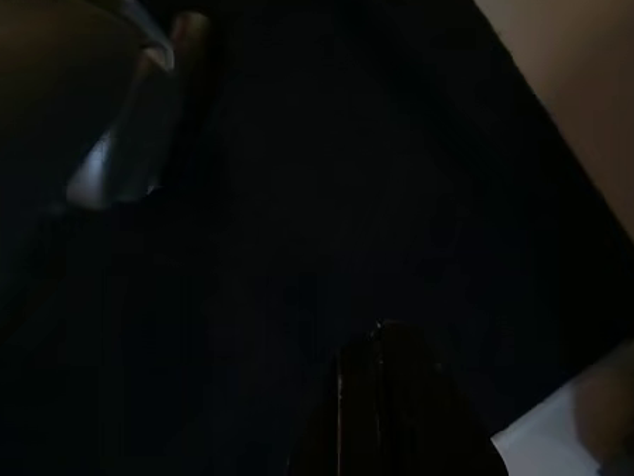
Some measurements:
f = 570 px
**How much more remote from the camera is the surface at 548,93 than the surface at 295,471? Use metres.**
Approximately 0.559 m.

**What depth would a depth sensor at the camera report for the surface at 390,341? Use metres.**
Approximately 0.091 m.

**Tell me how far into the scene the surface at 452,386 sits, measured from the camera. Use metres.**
Approximately 0.081 m.

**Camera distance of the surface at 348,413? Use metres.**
Approximately 0.078 m.

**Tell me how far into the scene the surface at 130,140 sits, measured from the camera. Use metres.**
Approximately 0.299 m.

